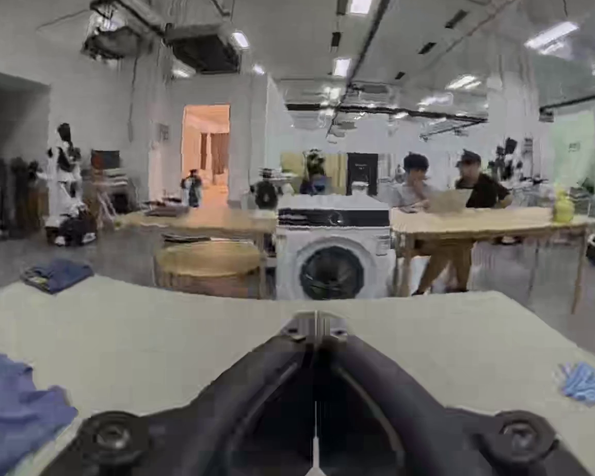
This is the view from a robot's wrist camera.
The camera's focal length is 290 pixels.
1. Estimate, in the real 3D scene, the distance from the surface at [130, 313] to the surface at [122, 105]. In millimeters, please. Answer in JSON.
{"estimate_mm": 6055}
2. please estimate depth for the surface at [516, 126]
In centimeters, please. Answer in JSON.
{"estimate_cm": 477.4}
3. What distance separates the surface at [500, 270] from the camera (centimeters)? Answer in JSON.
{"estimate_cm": 265.6}
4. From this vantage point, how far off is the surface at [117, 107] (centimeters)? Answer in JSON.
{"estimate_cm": 495.3}
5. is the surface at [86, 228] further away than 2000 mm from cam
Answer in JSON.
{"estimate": true}
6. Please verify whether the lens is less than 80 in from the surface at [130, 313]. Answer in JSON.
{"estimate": true}
